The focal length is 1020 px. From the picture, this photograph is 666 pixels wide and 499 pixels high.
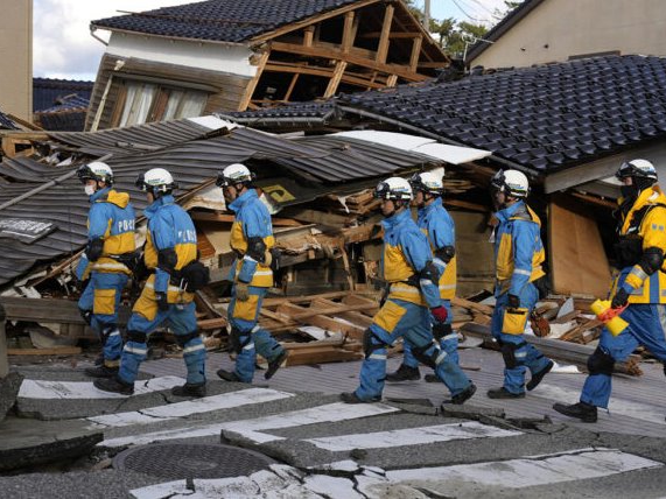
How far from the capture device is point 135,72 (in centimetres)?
2597

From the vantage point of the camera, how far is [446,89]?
61.9 ft

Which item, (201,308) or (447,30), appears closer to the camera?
(201,308)

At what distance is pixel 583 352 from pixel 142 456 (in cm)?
589

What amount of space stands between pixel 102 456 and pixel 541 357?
4.46m

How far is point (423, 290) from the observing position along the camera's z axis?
8.43m

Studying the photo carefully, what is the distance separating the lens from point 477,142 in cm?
1487

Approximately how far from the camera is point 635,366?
35.1 feet

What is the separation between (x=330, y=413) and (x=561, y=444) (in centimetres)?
182

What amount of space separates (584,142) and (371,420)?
7861mm

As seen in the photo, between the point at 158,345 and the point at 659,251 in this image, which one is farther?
the point at 158,345

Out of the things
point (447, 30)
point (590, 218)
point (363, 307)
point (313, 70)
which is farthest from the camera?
point (447, 30)

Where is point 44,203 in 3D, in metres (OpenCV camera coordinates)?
(-3.72, -0.59, 13.04)

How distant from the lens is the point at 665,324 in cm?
827

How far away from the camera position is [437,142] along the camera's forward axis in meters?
15.3

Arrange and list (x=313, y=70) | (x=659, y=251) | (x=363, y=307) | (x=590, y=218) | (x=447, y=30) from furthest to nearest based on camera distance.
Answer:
1. (x=447, y=30)
2. (x=313, y=70)
3. (x=590, y=218)
4. (x=363, y=307)
5. (x=659, y=251)

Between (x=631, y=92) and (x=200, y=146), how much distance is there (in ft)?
23.9

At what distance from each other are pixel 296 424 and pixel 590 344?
17.8 ft

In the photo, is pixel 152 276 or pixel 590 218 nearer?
pixel 152 276

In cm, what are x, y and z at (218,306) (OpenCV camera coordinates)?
(-134, 66, 1191)

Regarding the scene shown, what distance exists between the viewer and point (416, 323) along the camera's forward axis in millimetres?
8654

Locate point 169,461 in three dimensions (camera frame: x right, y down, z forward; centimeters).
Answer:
(-100, 130, 623)

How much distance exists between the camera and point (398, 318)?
8.52 metres
